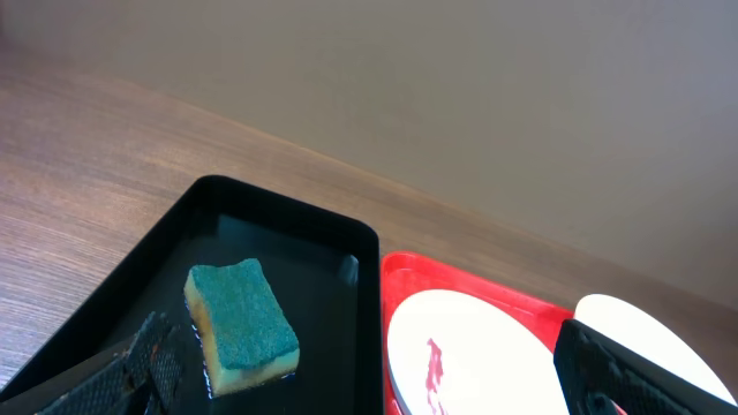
Depth aside, aligning with the white plate at pixel 498,379 needs a move of twelve centimetres to the right and twenty-one centimetres down.
In this image, the green sponge at pixel 245,330 sits on the gripper's left.
The gap between the jaw tips and the black tray at pixel 232,223 is about thirty-two centimetres.
